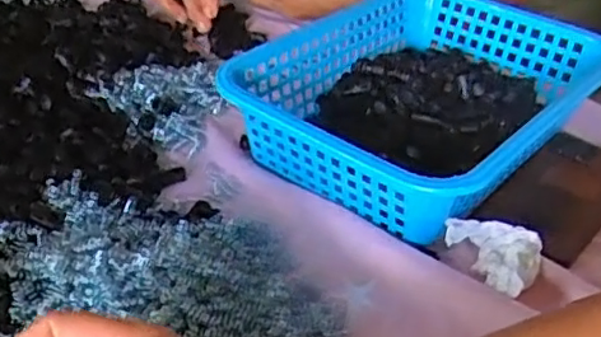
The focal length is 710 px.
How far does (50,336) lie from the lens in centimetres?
29.5

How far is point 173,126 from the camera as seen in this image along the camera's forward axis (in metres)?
0.591

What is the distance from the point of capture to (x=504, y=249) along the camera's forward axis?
487 millimetres

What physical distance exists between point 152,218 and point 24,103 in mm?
135

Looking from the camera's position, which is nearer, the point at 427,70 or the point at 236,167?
the point at 236,167

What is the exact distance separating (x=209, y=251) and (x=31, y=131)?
164 millimetres

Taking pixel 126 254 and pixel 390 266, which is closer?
pixel 126 254

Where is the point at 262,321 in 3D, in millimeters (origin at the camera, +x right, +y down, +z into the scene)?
(-22, 90, 419)

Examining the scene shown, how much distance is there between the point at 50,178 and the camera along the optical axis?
0.490m

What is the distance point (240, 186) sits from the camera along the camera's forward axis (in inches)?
21.47

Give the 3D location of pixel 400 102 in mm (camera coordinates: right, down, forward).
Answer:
(83, -55, 598)

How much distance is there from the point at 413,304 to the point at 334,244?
70mm

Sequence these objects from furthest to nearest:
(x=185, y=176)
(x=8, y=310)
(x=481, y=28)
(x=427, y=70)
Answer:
(x=481, y=28) > (x=427, y=70) > (x=185, y=176) > (x=8, y=310)

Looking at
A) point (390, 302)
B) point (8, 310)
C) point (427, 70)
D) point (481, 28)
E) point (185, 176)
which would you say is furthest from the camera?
point (481, 28)

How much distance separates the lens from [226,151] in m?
0.581

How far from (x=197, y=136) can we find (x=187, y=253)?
17.4 centimetres

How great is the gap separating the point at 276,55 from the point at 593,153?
276 mm

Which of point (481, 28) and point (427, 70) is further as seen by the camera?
point (481, 28)

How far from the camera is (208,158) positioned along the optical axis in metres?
0.574

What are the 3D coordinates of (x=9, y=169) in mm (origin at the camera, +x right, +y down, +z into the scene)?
(-199, 1, 484)

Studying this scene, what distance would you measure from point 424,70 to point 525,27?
0.115 m

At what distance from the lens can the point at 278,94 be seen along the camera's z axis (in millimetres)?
590

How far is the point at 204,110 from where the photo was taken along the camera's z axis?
62.6cm
